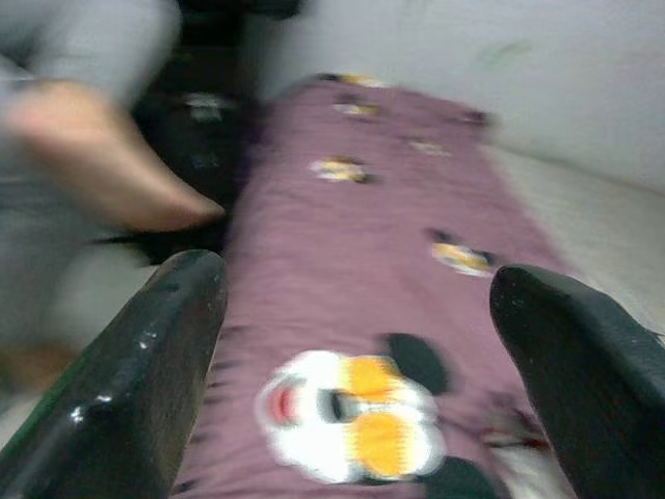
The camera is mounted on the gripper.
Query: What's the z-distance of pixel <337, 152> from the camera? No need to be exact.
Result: 95 centimetres
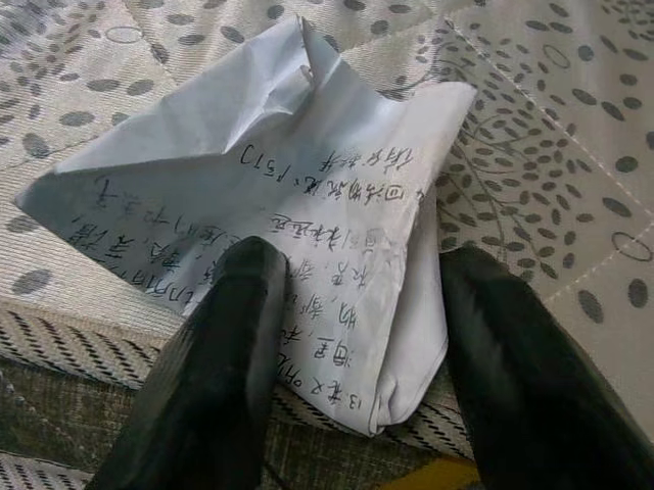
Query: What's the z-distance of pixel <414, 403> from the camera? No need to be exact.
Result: 8 centimetres
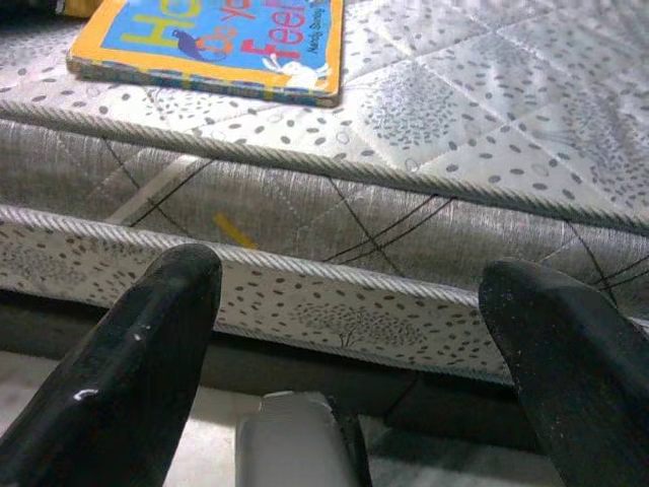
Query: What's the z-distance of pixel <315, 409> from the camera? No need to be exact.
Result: 26 centimetres
